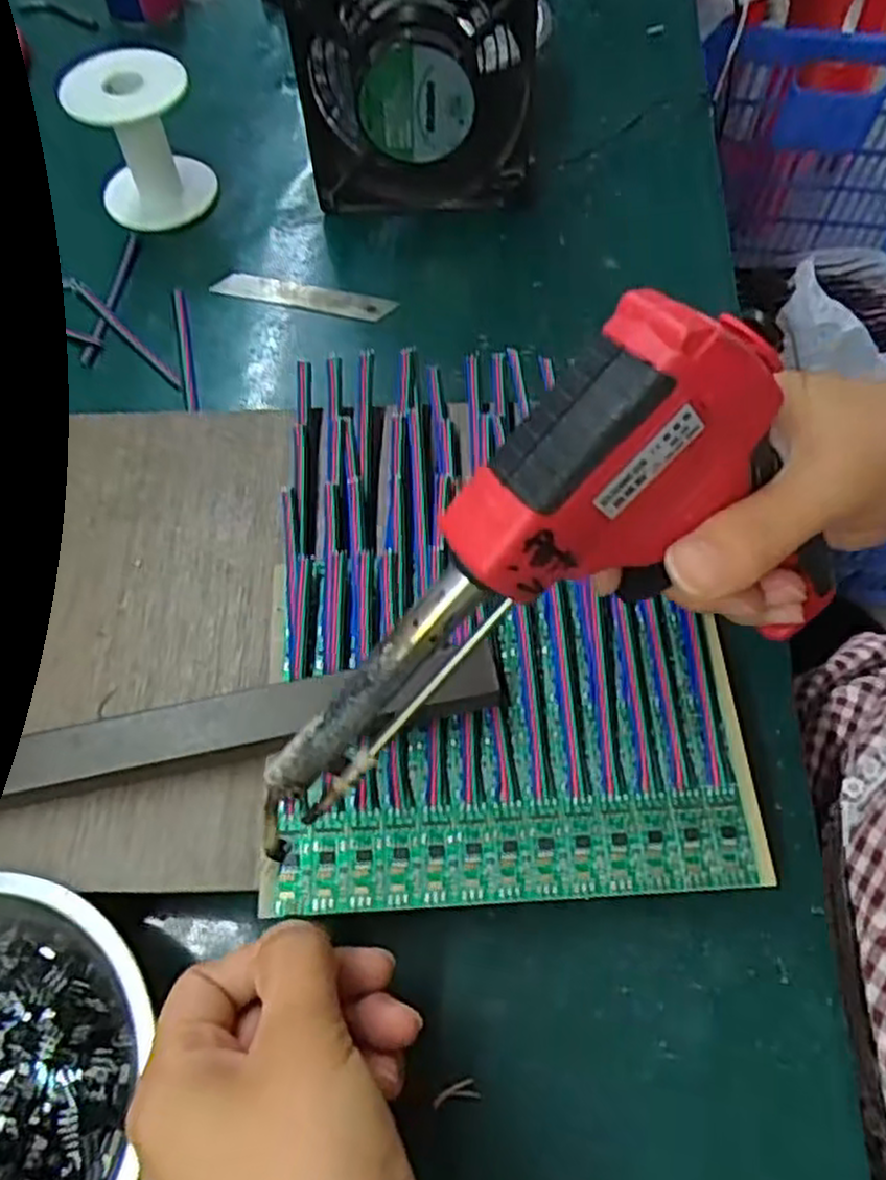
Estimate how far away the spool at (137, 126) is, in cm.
46.1
